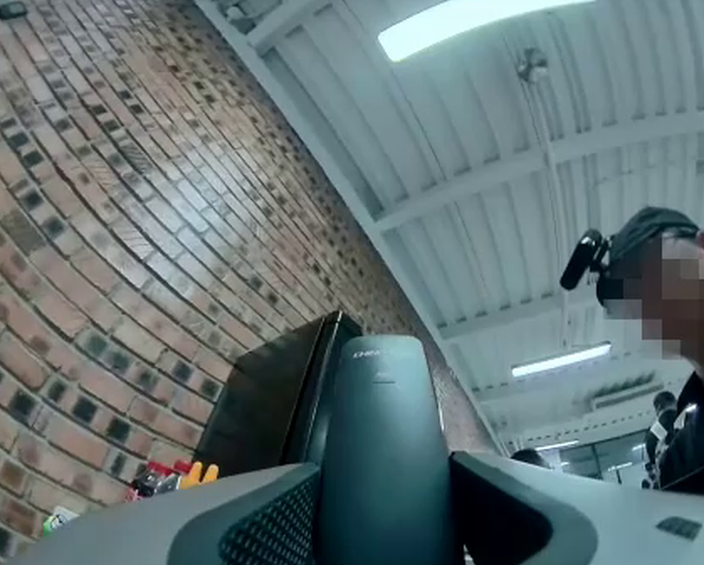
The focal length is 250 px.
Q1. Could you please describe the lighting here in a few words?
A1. Cool, bright overhead strip lighting

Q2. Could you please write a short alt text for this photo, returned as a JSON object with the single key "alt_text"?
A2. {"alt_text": "Tilted wide-angle view from a gripper, showing a brick wall, a white ribbed ceiling and a person in a dark cap at the right."}

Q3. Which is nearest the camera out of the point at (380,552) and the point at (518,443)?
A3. the point at (380,552)

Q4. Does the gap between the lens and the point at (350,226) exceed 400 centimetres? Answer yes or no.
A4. no

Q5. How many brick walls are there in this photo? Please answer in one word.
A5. One

